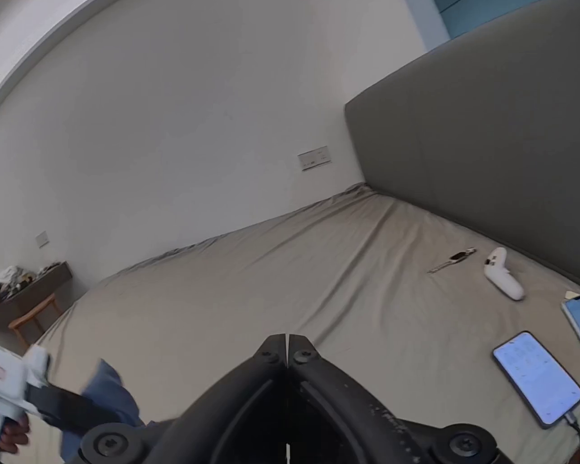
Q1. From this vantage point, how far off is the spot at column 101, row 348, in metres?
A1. 0.691 metres

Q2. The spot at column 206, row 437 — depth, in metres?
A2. 0.048 metres

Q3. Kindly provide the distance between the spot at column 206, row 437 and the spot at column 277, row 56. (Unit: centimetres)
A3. 158.1 centimetres

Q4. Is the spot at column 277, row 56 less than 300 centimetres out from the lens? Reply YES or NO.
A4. YES

